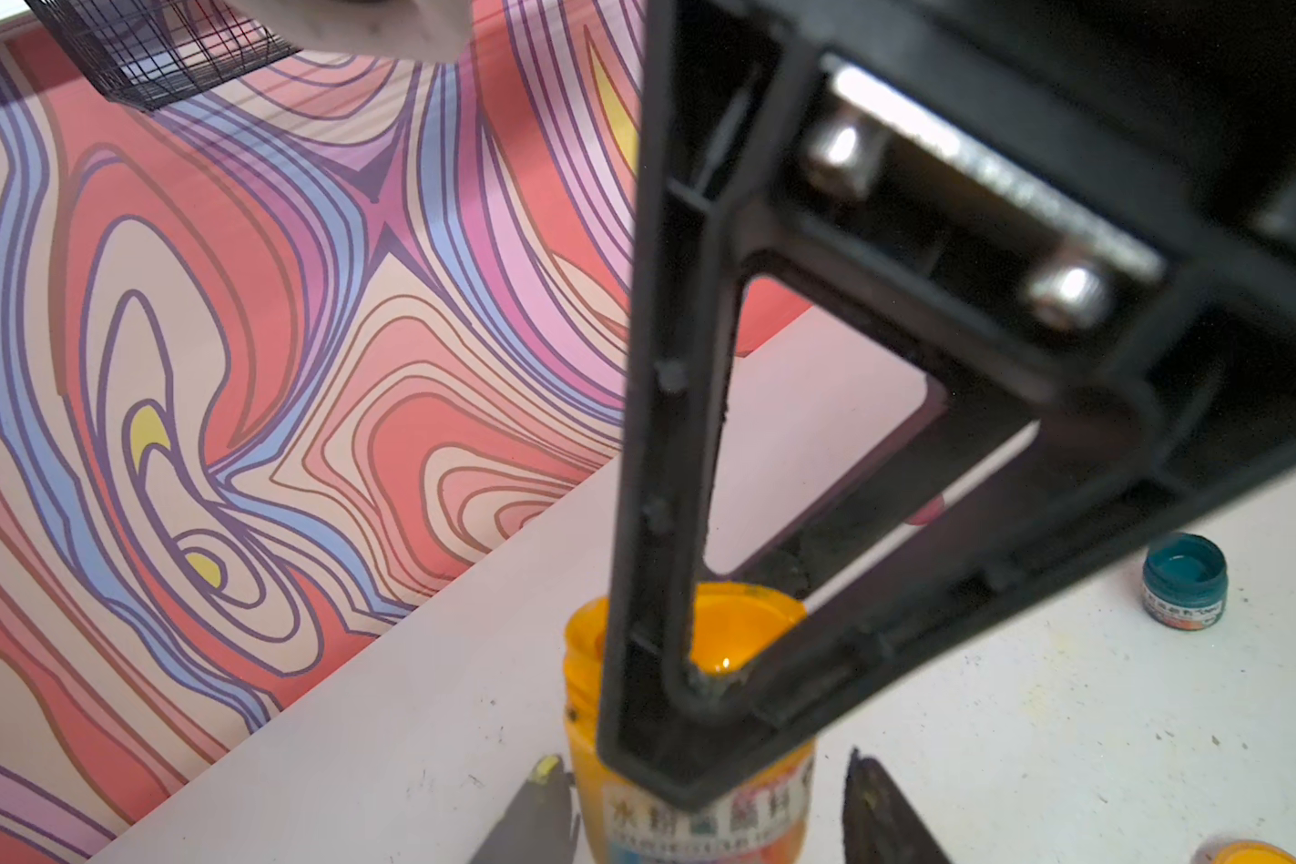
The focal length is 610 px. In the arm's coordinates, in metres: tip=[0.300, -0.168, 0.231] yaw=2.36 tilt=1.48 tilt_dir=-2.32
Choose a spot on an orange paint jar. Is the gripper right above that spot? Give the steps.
Orange paint jar: at (699, 843)
Going straight down, the gripper lands: below the image
Gap right in the image ≈ 0.003 m
Gap up in the image ≈ -0.013 m (as if seen from straight overhead; perspective puts the point's pixel above the landing spot)
Image right, in the arm's axes = (cos(yaw), sin(yaw)) = (cos(2.36), sin(2.36)) = (-0.710, 0.704)
Image up, in the arm's axes = (-sin(yaw), cos(yaw)) = (-0.704, -0.710)
Move = gap right × image right + gap up × image up = 0.003 × (-0.710, 0.704) + (-0.013) × (-0.704, -0.710) = (0.007, 0.011) m
Goal = tip + move = (0.300, -0.168) + (0.007, 0.011) = (0.307, -0.157) m
Length of the move = √(0.007² + 0.011²) = 0.013 m
Lined up (within 0.02 m)? 0.013 < 0.02, so yes
